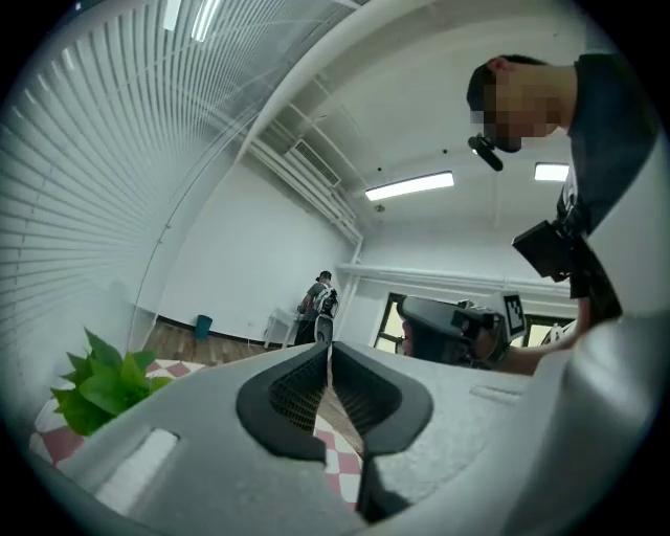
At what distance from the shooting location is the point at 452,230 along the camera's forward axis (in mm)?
2487

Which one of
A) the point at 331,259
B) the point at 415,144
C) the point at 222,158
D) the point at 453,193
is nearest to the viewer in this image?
the point at 222,158

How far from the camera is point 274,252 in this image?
8.442ft

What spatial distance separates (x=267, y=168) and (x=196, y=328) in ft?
8.858

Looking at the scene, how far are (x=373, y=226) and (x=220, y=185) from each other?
3.117 m

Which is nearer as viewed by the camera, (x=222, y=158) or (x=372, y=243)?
(x=222, y=158)

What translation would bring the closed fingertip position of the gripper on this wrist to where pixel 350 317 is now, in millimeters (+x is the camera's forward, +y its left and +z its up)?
(3268, -389, -1057)

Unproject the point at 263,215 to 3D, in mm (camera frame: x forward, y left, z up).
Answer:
(2367, 1110, 848)

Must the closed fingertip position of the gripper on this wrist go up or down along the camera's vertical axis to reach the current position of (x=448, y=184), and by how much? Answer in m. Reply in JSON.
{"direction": "up", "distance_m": 1.031}

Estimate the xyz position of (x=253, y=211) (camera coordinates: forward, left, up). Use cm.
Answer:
(224.9, 122.1, 86.9)

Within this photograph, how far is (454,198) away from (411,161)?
3.296 feet

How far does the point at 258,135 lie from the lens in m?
1.730

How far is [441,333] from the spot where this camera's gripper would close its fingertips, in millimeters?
116

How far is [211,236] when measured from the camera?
1.826 m

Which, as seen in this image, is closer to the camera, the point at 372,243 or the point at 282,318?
the point at 282,318

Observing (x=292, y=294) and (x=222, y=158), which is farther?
(x=292, y=294)

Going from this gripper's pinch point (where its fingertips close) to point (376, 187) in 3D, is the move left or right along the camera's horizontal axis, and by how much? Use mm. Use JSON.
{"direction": "right", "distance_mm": 625}

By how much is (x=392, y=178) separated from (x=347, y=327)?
10.056 feet

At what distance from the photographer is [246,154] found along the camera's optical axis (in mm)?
2014

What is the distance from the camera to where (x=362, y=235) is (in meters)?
3.808

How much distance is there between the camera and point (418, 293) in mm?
2765

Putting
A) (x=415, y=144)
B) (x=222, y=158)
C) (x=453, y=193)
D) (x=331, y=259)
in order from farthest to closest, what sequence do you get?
(x=331, y=259), (x=453, y=193), (x=415, y=144), (x=222, y=158)

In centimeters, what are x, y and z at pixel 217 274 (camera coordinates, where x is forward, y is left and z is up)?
(192.9, 160.5, -10.2)

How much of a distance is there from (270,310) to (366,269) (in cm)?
191.9

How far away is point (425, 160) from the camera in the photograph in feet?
6.138

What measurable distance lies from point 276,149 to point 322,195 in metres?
1.061

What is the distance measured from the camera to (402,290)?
2.969 m
